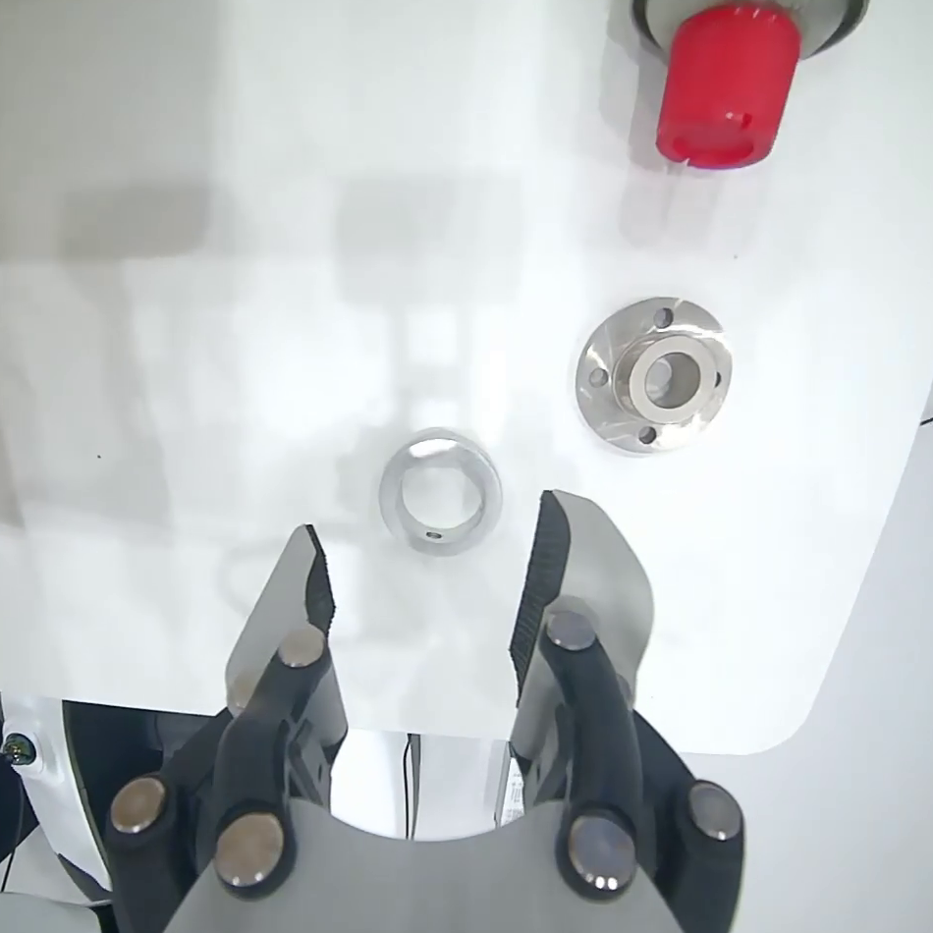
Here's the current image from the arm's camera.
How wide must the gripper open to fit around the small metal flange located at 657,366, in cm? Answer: 5.9 cm
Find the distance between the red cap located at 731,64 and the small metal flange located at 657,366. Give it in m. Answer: 0.089 m
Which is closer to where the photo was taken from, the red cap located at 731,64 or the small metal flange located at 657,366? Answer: the red cap
